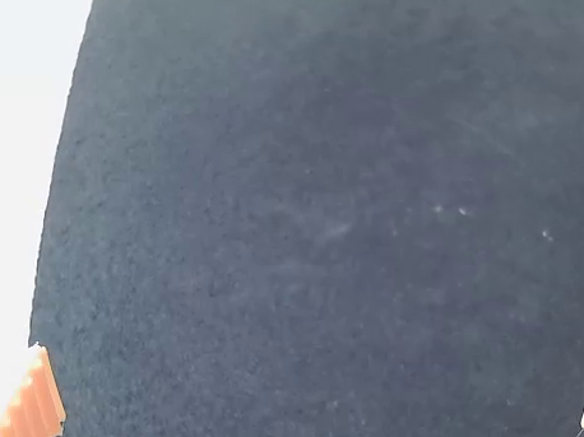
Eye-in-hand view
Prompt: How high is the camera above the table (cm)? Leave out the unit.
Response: 37.4

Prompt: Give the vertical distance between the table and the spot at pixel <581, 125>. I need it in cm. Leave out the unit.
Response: 0.0

